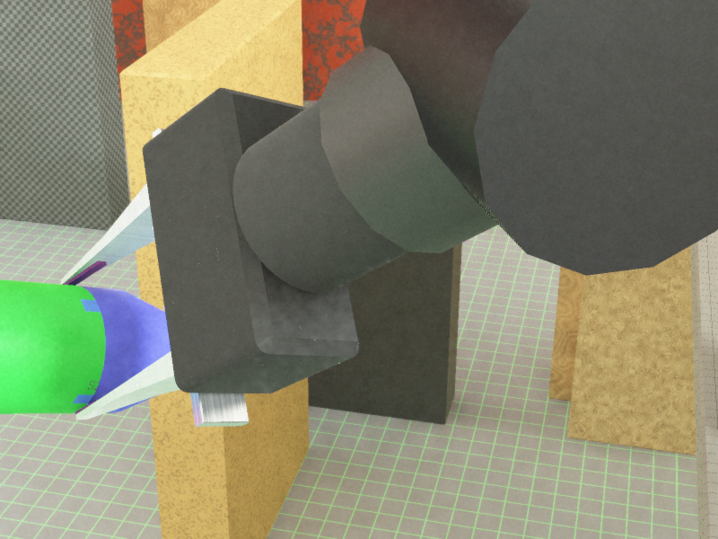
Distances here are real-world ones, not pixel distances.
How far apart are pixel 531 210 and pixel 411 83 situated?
2.30 inches

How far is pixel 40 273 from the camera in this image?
8.695 ft

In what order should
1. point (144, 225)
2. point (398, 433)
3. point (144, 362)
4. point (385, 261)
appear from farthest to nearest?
point (398, 433), point (144, 362), point (144, 225), point (385, 261)

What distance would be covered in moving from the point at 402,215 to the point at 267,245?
6.1cm

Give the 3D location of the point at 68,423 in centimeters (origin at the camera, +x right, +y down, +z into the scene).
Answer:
(-52.7, 27.9, 212.0)

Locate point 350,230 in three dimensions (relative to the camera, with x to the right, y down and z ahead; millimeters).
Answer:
(-3, -13, 392)

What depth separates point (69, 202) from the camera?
284.2 centimetres

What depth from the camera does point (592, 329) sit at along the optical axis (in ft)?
6.48

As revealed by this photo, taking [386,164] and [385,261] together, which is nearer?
[386,164]

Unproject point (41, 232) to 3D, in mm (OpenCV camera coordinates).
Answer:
(-773, -91, 2846)

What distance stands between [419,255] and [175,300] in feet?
5.04

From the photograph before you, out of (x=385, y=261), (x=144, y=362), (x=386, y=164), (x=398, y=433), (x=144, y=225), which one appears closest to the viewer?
(x=386, y=164)

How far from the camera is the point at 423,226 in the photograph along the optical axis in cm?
37.6

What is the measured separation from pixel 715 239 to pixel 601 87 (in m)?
0.74

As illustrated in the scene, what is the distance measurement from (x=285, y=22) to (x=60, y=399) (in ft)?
3.86

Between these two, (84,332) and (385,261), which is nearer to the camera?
(385,261)

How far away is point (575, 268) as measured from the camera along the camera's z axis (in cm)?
33.0

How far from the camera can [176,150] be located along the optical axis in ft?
1.50

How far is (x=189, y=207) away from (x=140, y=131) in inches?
38.10

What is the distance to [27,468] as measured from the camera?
200.0 cm

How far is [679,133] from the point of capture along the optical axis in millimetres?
320

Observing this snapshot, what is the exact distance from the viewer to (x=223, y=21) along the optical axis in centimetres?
155.3
